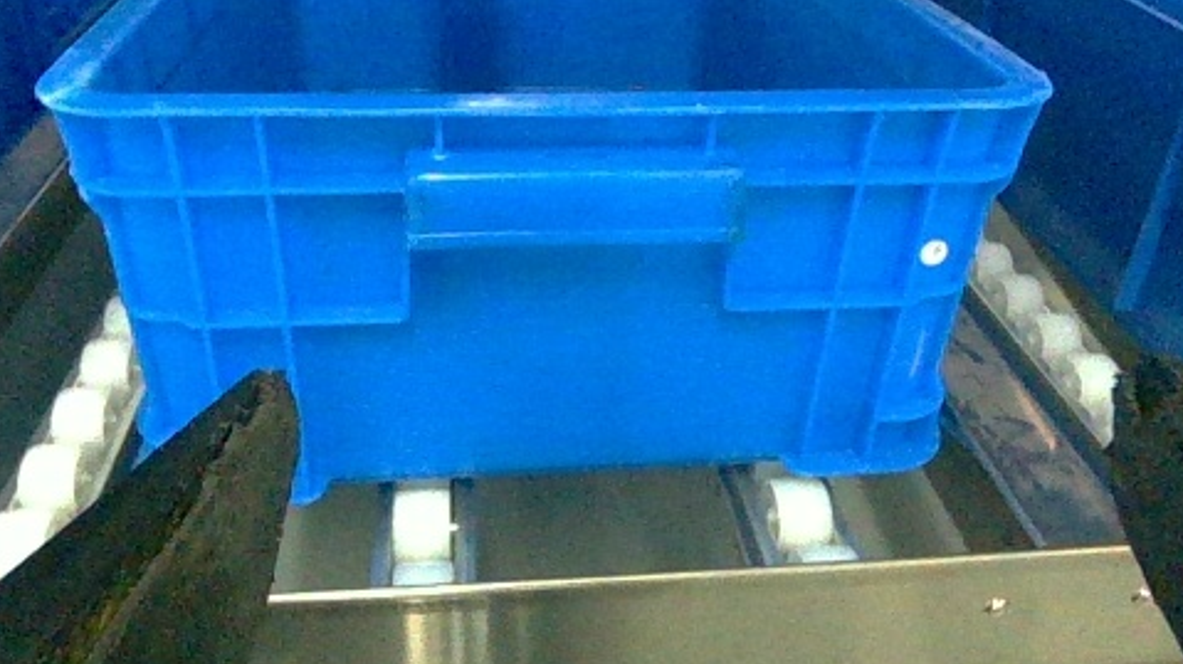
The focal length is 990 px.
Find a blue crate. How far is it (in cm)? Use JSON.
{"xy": [574, 171], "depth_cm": 30.0}
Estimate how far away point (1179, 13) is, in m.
0.451
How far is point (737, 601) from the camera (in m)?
0.339
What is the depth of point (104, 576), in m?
0.070
